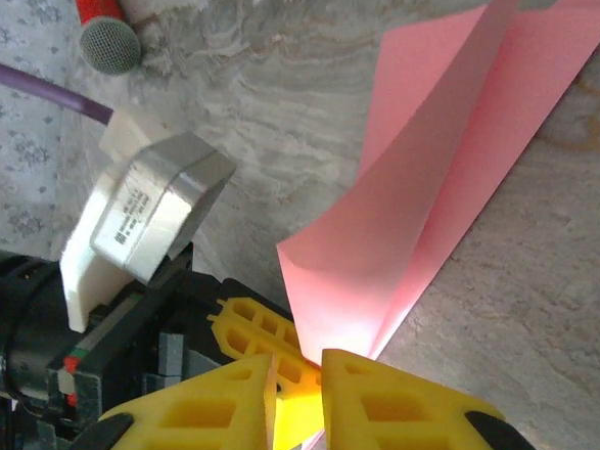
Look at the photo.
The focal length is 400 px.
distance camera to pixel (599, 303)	109 millimeters
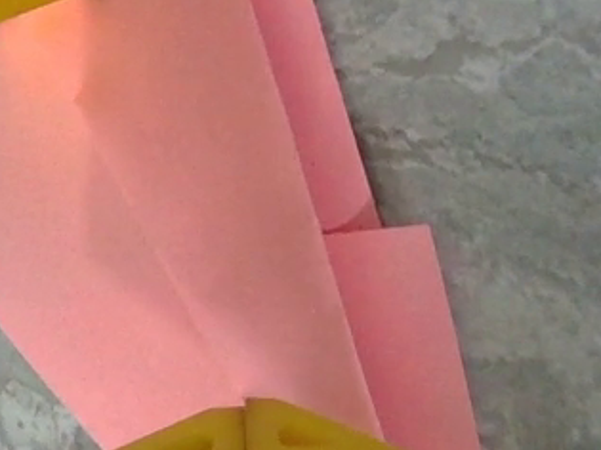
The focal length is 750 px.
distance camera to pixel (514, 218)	93 millimeters
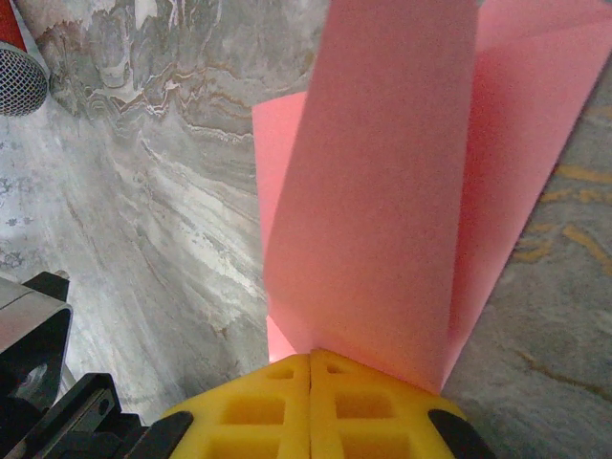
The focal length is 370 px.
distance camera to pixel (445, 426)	58 millimeters
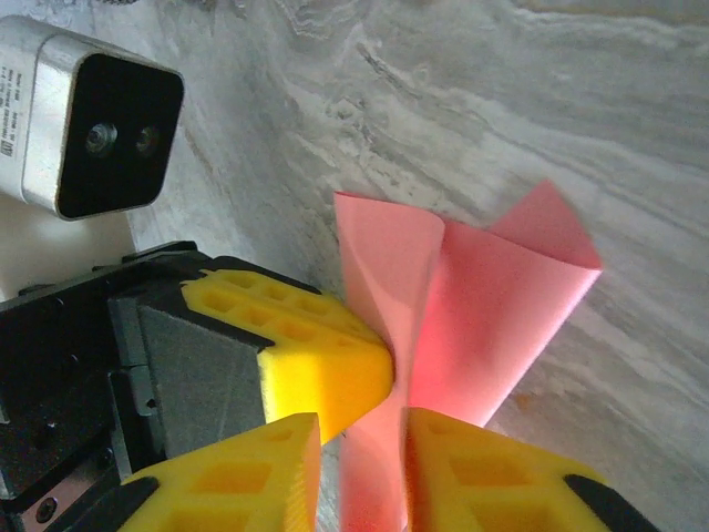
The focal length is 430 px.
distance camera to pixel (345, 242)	132 millimeters
